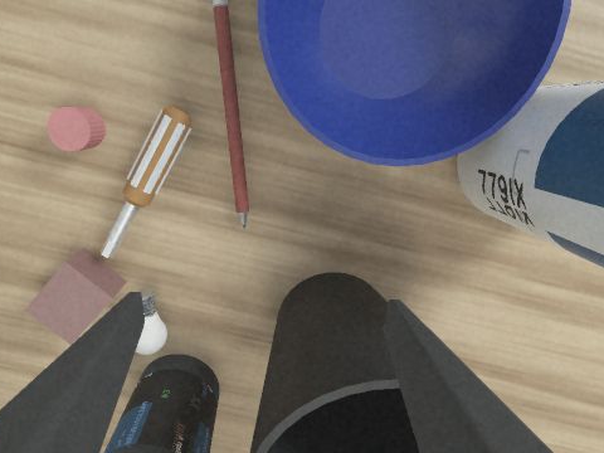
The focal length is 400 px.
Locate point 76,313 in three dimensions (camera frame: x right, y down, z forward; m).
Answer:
(-0.119, 0.046, 0.201)

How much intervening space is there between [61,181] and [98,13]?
8.6 centimetres

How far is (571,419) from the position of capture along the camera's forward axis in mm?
270

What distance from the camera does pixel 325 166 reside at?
213 millimetres

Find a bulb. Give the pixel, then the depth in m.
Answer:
[152,326], 0.212 m

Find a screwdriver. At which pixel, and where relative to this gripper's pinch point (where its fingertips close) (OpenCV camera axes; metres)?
[150,170], offset (-0.064, -0.050, 0.083)

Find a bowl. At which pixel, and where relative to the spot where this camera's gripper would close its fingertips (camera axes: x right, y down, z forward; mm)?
(408,69), offset (61, -98, 93)

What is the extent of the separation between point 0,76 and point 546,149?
242 mm

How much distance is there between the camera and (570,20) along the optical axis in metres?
0.204

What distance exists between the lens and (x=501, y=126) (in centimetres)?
17.7

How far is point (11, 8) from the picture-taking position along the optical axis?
179mm

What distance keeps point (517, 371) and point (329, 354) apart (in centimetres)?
17.5

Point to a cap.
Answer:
(76, 128)

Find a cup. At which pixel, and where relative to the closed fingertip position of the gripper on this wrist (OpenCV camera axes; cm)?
(331, 366), offset (1.9, 2.2, 2.3)

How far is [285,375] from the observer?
0.143 m

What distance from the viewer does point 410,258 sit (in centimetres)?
23.1

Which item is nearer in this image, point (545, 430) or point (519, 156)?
point (519, 156)

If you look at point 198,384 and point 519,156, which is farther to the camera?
point 198,384

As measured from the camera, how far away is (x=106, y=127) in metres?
0.198

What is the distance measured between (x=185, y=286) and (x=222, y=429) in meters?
0.101

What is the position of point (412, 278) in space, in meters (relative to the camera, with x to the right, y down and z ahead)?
(0.061, 0.030, 0.235)

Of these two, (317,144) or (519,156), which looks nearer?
(519,156)

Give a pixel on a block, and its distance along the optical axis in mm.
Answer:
(76,296), 198 mm
